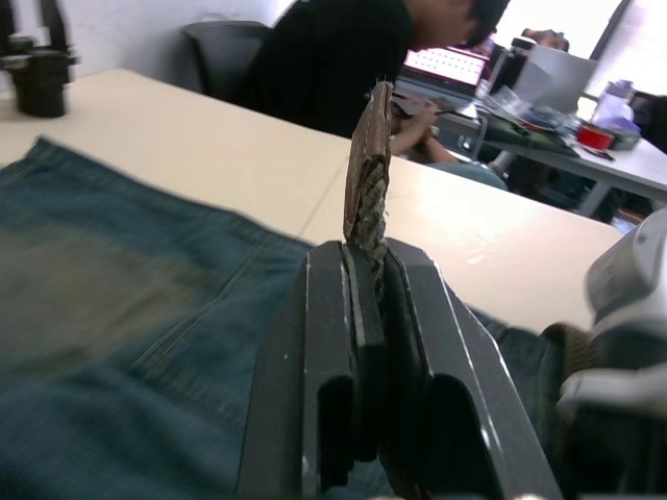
From the camera's viewpoint, the closer of the person at x=344, y=63 and the surface at x=163, y=461 is the surface at x=163, y=461.
From the camera's viewpoint, the closer of the surface at x=257, y=253 and the surface at x=323, y=272 is the surface at x=323, y=272.
From the camera's viewpoint, the closer of the surface at x=58, y=291 and the surface at x=313, y=43 is the surface at x=58, y=291.
From the camera's viewpoint, the closer of the surface at x=129, y=263 and the surface at x=50, y=374 is the surface at x=50, y=374.
Between the person at x=344, y=63 and the surface at x=50, y=374, the distance is 79.1 centimetres.
